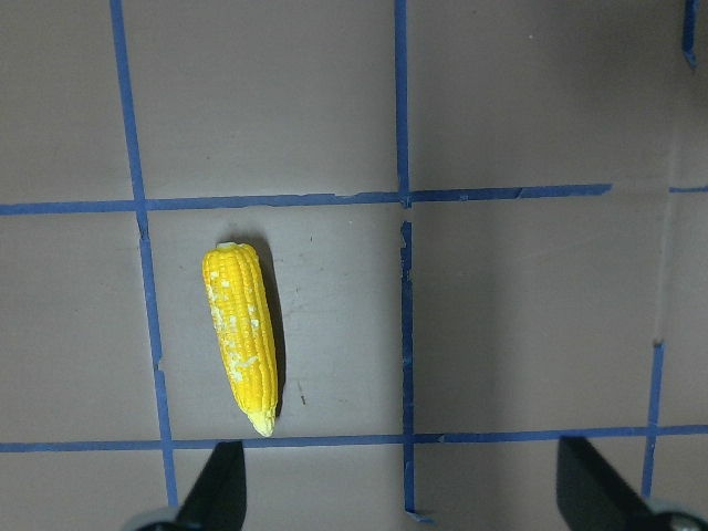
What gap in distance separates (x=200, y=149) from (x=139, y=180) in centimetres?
6.2

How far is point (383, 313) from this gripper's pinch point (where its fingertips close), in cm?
32.2

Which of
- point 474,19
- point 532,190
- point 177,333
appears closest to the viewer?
point 474,19

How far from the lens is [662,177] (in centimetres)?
45.4

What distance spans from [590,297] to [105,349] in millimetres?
460

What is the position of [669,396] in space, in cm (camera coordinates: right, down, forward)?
(30.3, 12.5, 49.6)

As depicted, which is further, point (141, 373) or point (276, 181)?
point (141, 373)

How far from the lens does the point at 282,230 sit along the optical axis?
0.466 meters

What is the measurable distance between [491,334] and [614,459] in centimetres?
18.4

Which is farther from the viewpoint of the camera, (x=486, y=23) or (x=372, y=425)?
(x=372, y=425)

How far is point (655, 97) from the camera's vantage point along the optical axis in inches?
17.34

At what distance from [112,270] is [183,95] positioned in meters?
0.172

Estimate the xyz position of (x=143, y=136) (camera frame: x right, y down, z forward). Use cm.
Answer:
(-18.7, -11.5, 45.0)

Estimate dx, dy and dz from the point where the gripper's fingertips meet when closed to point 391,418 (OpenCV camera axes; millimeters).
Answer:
(21, 91, 342)

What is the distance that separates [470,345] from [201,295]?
0.257 metres

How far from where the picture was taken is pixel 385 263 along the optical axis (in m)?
0.472

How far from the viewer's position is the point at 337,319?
0.483 metres

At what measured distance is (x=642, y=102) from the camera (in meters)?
0.441

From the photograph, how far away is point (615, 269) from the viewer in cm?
47.1

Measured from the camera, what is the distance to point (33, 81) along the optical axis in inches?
17.34

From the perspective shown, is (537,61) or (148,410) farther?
(148,410)

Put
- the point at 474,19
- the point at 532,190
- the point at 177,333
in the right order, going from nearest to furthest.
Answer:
the point at 474,19, the point at 532,190, the point at 177,333

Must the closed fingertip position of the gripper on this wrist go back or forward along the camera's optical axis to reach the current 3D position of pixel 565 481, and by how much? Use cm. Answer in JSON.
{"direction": "back", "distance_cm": 2.1}

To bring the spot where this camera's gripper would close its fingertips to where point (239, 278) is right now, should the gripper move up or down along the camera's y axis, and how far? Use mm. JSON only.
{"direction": "up", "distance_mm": 49}

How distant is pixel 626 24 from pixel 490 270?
235 millimetres

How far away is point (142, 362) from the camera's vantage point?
49.3 centimetres

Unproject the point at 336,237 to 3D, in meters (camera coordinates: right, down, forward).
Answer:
(-0.018, -0.028, 0.467)
